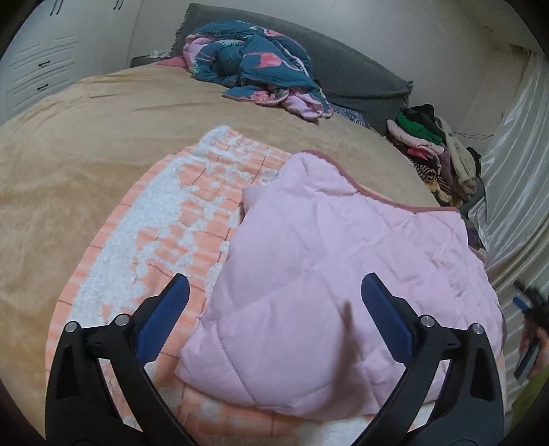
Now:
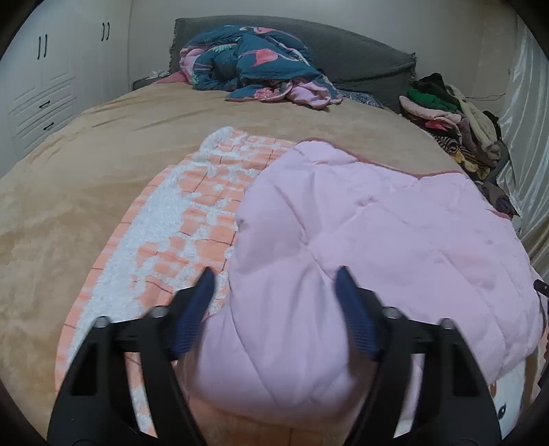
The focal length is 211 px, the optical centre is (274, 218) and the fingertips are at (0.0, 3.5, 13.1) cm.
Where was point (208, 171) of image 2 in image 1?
[206, 167]
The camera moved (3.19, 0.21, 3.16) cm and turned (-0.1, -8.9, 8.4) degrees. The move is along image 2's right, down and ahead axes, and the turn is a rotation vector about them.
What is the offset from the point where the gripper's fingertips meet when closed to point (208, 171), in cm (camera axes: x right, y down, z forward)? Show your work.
In image 1: (206, 167)
Lens distortion: small
Without the rotation = (206, 167) rotated by (0.1, 8.9, -8.4) degrees = (234, 176)
Disparity in x = 234 - 208 = 26 px
Pixels from centre = 234 - 274 = -40 px
Depth = (focal length · move right - pixels from centre · move ahead) / disparity = (211 · 3.19 - (-40) · 3.16) / 26 = (673.09 - (-126.4)) / 26 = 799.49 / 26 = 30.7 cm
Right of the camera ≈ -10.2 cm
Down from the camera ≈ -7.3 cm
From the fingertips = (right, down, depth) - fingertips = (-10.2, -7.3, 30.7) - (0.0, 3.5, 13.1) = (-10.2, -10.8, 17.6) cm
Between the fingers? no
